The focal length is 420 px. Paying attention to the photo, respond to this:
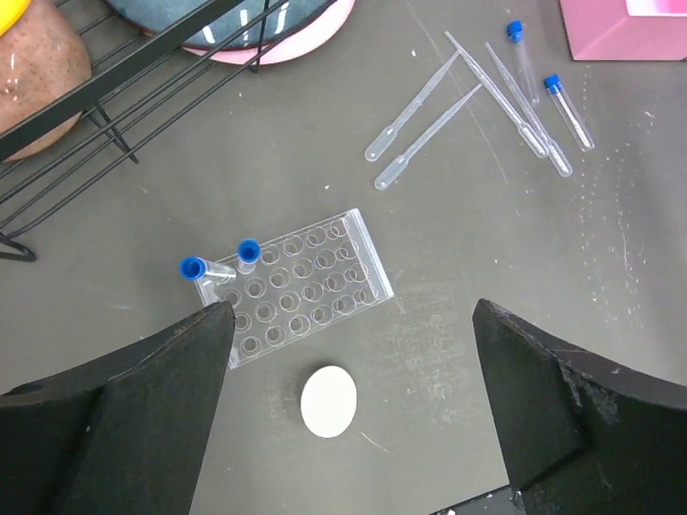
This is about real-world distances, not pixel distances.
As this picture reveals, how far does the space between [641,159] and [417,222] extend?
27.0 centimetres

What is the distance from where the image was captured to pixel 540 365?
0.10 meters

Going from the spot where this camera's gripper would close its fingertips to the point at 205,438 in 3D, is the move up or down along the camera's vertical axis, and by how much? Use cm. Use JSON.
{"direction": "down", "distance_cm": 3.5}

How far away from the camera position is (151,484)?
0.298 ft

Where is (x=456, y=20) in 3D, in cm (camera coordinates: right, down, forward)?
(10.7, -23.6, 41.2)

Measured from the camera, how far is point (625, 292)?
1.362 feet

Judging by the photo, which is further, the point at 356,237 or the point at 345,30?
the point at 345,30

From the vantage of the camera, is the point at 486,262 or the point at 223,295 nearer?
the point at 223,295

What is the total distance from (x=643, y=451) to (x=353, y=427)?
0.30 metres

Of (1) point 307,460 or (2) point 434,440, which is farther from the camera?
(2) point 434,440

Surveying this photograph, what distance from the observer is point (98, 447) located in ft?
0.24

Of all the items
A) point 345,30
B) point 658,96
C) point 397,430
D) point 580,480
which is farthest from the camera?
point 658,96

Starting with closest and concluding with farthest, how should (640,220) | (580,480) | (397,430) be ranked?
(580,480) → (397,430) → (640,220)

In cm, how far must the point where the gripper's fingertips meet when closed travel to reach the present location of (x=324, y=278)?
19.9

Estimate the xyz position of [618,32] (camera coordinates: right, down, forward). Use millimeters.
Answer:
(256, -214, 393)

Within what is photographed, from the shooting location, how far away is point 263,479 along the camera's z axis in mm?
318

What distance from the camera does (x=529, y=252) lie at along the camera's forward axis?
396 mm

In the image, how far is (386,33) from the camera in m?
0.39

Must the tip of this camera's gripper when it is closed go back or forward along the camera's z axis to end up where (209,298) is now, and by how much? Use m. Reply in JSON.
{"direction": "forward", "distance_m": 0.152}

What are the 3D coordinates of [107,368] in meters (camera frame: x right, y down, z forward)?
(-0.050, 0.023, 0.086)

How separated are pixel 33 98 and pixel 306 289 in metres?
0.22

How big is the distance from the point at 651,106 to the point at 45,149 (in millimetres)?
583

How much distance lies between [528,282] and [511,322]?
0.30 meters

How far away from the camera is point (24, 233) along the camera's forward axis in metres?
0.30

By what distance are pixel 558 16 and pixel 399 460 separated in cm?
47.2

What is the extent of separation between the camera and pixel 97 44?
12.89 inches

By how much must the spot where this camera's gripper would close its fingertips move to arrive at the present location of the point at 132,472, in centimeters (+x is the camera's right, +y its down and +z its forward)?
(-4.5, 2.4, -6.6)
